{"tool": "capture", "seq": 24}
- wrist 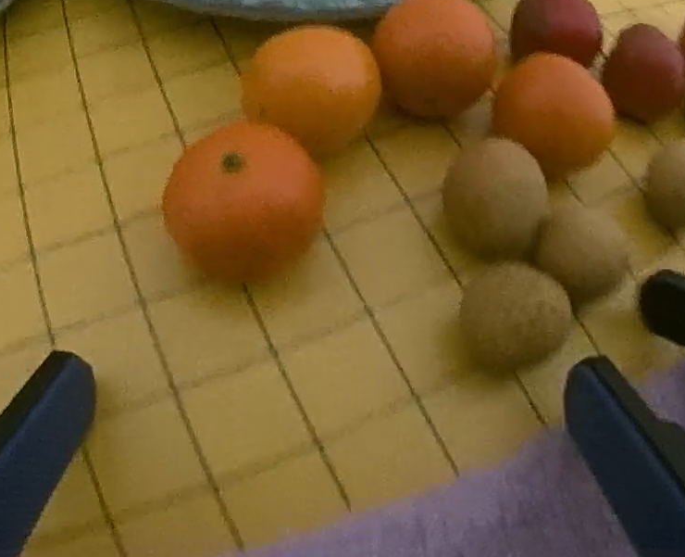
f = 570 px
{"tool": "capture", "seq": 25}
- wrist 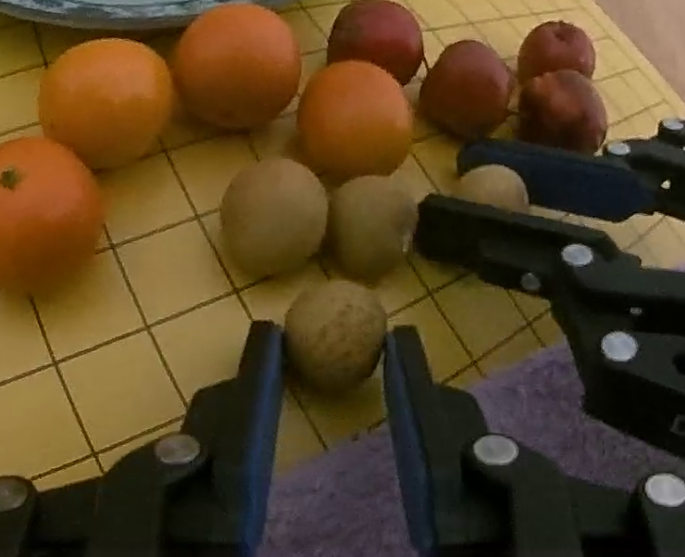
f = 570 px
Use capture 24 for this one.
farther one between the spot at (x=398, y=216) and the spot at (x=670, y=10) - the spot at (x=670, y=10)
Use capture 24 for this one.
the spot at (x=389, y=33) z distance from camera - 13 centimetres
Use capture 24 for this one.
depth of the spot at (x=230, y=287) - 13 centimetres
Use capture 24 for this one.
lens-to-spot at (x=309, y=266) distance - 13 centimetres
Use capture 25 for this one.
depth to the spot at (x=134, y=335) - 12 centimetres
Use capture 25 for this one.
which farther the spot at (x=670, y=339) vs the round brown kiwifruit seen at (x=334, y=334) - the round brown kiwifruit seen at (x=334, y=334)
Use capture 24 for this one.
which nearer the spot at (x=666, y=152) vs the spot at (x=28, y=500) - the spot at (x=28, y=500)
